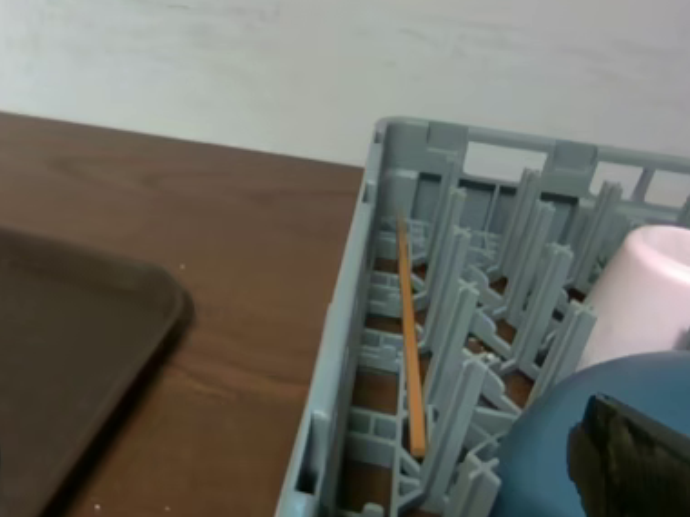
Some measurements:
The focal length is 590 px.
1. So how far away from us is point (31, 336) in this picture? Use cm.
around 33.4 cm
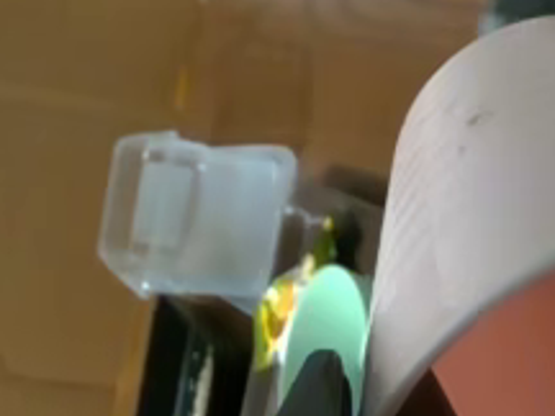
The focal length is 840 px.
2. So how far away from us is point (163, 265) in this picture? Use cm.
around 82.0 cm
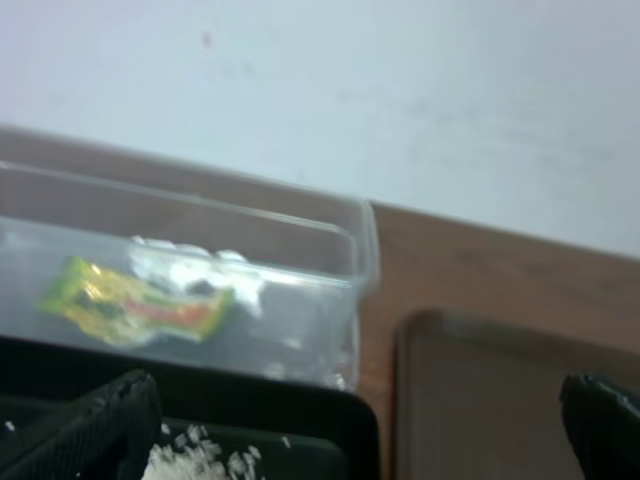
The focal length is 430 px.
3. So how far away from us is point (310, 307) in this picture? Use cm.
around 27.9 cm
